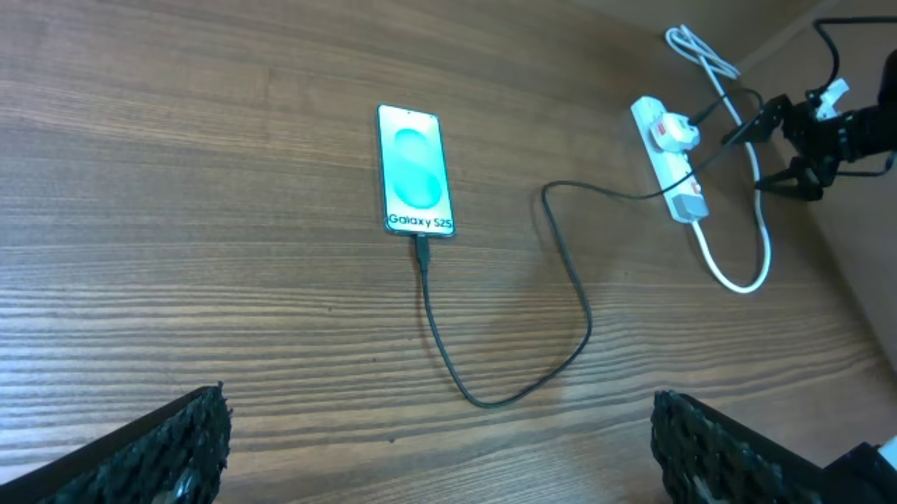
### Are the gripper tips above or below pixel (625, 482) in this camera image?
Above

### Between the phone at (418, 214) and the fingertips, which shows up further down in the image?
The fingertips

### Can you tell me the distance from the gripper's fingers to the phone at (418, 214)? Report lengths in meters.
Approx. 0.341 meters

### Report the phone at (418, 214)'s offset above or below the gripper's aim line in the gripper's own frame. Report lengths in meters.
0.084 meters down

